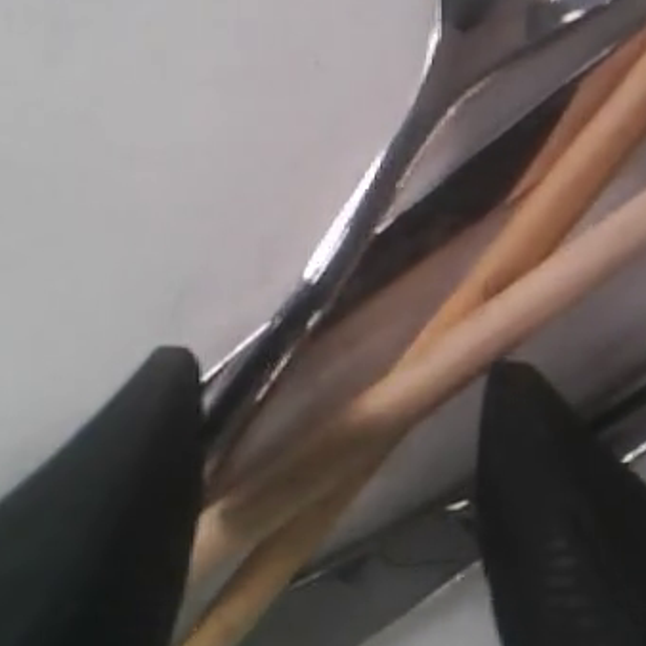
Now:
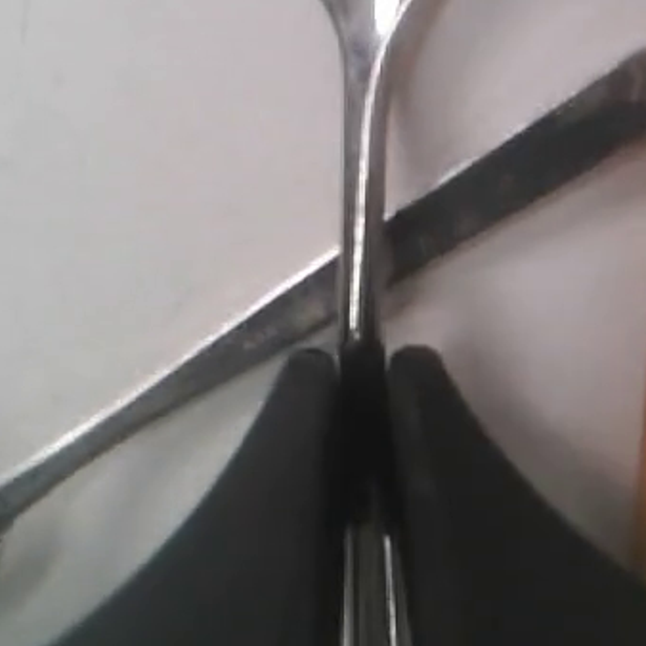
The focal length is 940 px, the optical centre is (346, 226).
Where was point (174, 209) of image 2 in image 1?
[141, 237]
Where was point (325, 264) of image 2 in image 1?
moved
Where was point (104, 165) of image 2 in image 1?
[62, 220]
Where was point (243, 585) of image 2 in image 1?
on the gripper
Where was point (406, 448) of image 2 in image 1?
on the gripper
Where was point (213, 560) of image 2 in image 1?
on the gripper
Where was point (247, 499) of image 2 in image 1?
on the gripper
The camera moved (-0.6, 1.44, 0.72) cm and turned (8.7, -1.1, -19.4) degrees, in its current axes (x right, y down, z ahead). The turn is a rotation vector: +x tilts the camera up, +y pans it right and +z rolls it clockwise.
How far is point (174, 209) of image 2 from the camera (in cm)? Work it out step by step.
In image 1: (141, 237)
Lens distortion: small
With the camera's turn undone = (141, 237) rotated by (-8.7, 1.1, 19.4) degrees = (142, 312)
Disparity in y = 312 − 209 = 103 px
Pixels from centre = 312 − 226 = 86 px
Depth = (focal length × move down − pixels from centre × move ahead) ÷ disparity = (940 × 1.44 − 86 × 0.72) ÷ 103 = (1353.6 − 61.92) ÷ 103 = 1291.68 ÷ 103 = 12.5 cm
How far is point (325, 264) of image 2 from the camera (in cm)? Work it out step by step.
In image 1: it moved, so can't triangulate
Depth by eye ≈ 12.3 cm
